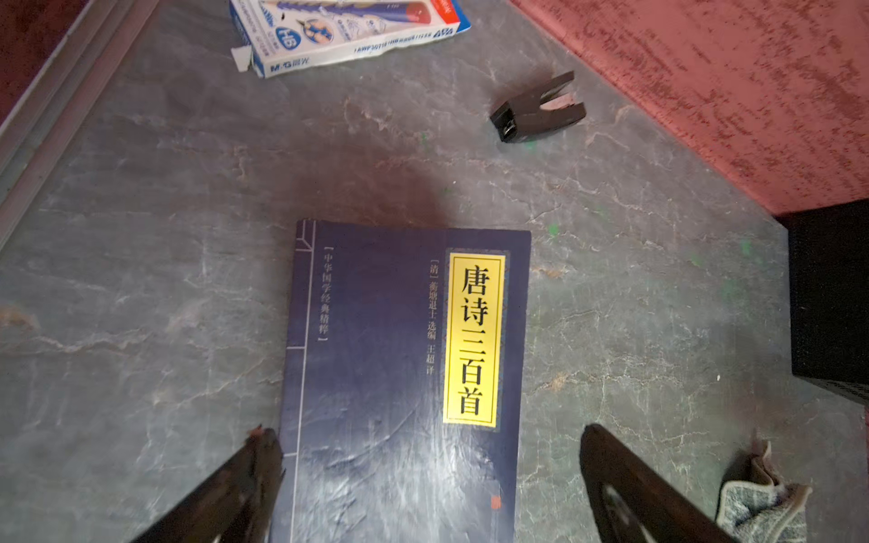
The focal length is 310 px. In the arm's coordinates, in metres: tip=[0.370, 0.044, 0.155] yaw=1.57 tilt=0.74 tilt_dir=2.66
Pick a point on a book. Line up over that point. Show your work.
Book: pixel (399, 352)
Where the gripper would land: (373, 390)
Offset right in the picture ~ 0.013 m
Offset up in the picture ~ 0.019 m
Picture right, in the arm's axes = (cos(yaw), sin(yaw)) = (cos(1.57), sin(1.57)) = (0.001, 1.000)
Picture up, in the arm's axes = (-sin(yaw), cos(yaw)) = (-1.000, 0.001)
Move = offset right * picture right + offset up * picture up = 0.013 * (0.001, 1.000) + 0.019 * (-1.000, 0.001) = (-0.019, 0.013) m
Target = tip + move = (0.370, 0.044) + (-0.019, 0.013) = (0.351, 0.057) m
Distance to move = sqrt((-0.019)**2 + 0.013**2) = 0.023 m
Lined up to begin with (within 0.02 m)? 0.023 >= 0.02, so no
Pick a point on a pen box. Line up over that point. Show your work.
Pen box: pixel (347, 33)
Where the gripper would land: (373, 390)
Offset right in the picture ~ -0.019 m
Offset up in the picture ~ 0.246 m
Picture right, in the arm's axes = (cos(yaw), sin(yaw)) = (cos(1.57), sin(1.57)) = (0.001, 1.000)
Picture up, in the arm's axes = (-sin(yaw), cos(yaw)) = (-1.000, 0.001)
Move = offset right * picture right + offset up * picture up = -0.019 * (0.001, 1.000) + 0.246 * (-1.000, 0.001) = (-0.246, -0.019) m
Target = tip + move = (0.370, 0.044) + (-0.246, -0.019) = (0.124, 0.025) m
Distance to move = sqrt((-0.246)**2 + (-0.019)**2) = 0.247 m
Lined up to begin with (within 0.02 m)? 0.247 >= 0.02, so no
